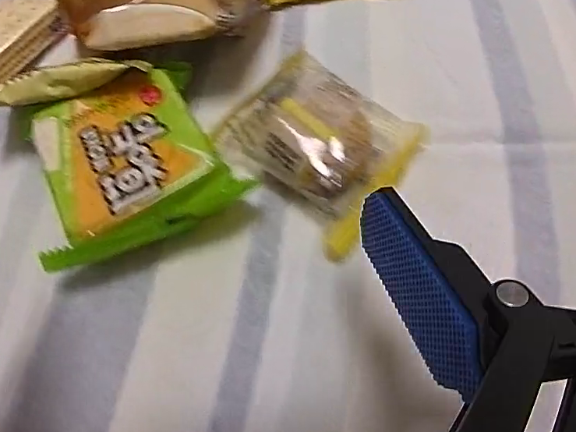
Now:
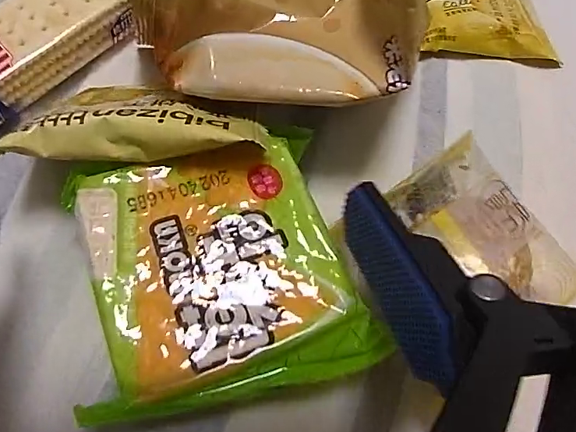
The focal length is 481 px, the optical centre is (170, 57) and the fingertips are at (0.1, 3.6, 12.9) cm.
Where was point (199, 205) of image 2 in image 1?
[109, 116]
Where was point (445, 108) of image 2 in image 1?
[302, 39]
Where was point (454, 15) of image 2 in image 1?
out of view
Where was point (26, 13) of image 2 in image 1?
out of view
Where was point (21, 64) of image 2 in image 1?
out of view
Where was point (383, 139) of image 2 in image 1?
[251, 66]
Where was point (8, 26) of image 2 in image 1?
out of view
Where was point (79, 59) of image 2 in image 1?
[33, 50]
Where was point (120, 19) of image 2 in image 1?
[58, 18]
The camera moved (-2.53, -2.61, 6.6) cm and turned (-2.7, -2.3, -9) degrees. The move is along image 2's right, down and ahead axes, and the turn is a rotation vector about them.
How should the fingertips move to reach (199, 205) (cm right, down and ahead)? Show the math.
In image 1: (109, 116)
Lens distortion: small
With the camera's turn undone = (109, 116) rotated by (2.7, 2.3, 9) degrees = (122, 84)
Disparity in y = 84 − 205 = -121 px
Pixels from centre = 84 − 57 = 27 px
Depth = (focal length × move down − pixels from centre × move ahead) ÷ disparity = (481 × (-2.61) − 27 × 6.6) ÷ (-121) = (-1255.41 − 178.2) ÷ (-121) = -1433.61 ÷ (-121) = 11.8 cm
Right of the camera = (x − centre x) × depth ÷ focal length = (199 − 170) × 11.8 ÷ 481 = 0.7 cm
Down from the camera = (y − centre y) × depth ÷ focal length = (205 − 57) × 11.8 ÷ 481 = 3.6 cm
Offset = (right, down, depth) − fingertips = (0.7, 3.6, 11.8) − (0.1, 3.6, 12.9) = (0.6, 0.0, -1.1) cm
Would the fingertips close on that exact spot? yes
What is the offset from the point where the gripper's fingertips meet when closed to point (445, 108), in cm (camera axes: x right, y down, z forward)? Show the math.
In image 1: (302, 39)
Lens distortion: too large to triangulate
Estimated depth ≈ 14.8 cm
Right of the camera ≈ 9.6 cm
Down from the camera ≈ 1.8 cm
Offset = (right, down, depth) − fingertips = (9.6, 1.8, 14.8) − (0.1, 3.6, 12.9) = (9.5, -1.8, 1.9) cm
Would the fingertips close on that exact spot? no
